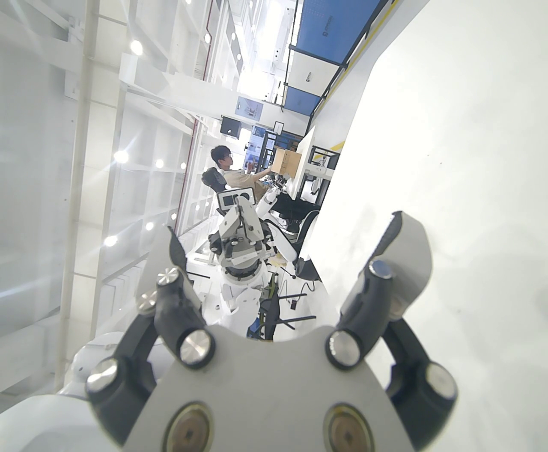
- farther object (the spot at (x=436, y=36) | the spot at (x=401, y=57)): the spot at (x=401, y=57)
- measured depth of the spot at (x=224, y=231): 22.0cm
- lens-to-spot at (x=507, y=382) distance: 12.5cm
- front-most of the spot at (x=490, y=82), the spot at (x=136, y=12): the spot at (x=490, y=82)
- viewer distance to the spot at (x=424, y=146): 25.0cm
